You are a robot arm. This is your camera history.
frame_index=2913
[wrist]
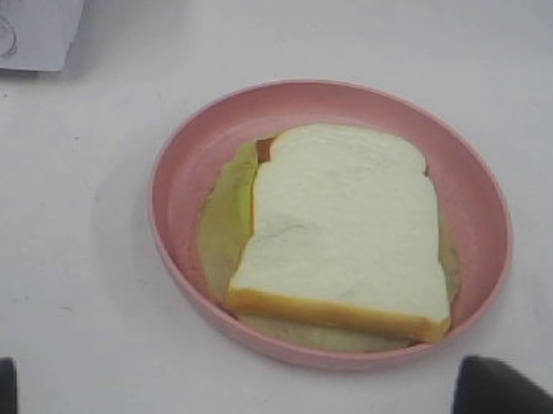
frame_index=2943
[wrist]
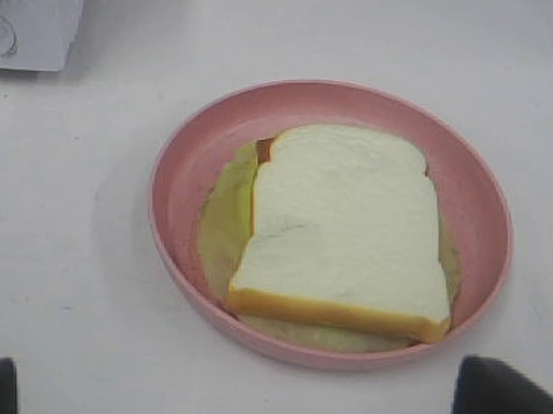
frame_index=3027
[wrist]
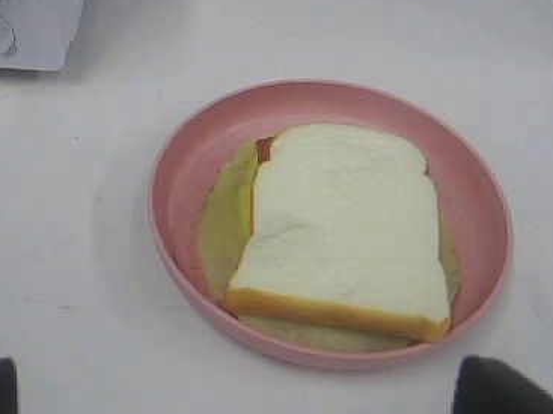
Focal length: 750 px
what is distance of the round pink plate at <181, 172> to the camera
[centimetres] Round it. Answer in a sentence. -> The depth is 46 centimeters.
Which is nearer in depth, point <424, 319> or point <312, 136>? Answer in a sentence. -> I'd say point <424, 319>.
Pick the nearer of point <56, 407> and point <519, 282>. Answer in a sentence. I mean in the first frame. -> Pretty sure it's point <56, 407>.
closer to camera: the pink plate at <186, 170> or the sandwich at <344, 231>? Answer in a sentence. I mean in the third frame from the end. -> The sandwich is closer.
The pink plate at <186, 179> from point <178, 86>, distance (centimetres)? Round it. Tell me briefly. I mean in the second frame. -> Estimated: 10 centimeters.
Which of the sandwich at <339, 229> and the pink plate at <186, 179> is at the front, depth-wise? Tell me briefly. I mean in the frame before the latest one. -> Going with the sandwich.
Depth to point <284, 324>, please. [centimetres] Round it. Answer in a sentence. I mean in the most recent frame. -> It's 38 centimeters away.
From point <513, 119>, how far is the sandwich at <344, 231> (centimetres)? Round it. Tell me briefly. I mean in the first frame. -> roughly 22 centimeters
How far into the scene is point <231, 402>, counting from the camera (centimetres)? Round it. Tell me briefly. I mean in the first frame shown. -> Depth: 38 centimeters.
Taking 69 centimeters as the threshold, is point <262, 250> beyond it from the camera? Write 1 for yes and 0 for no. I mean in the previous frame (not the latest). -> 0
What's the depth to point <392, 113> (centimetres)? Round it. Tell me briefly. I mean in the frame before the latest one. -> 50 centimeters or so.
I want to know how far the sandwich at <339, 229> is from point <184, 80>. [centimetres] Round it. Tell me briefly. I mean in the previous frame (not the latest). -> Close to 20 centimeters.
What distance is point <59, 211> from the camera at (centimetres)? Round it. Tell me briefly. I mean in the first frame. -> Around 45 centimeters.
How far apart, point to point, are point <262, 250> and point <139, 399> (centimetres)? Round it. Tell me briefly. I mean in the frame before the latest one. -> Looks like 10 centimeters.
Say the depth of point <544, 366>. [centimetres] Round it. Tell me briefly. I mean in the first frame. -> Looks like 42 centimeters.
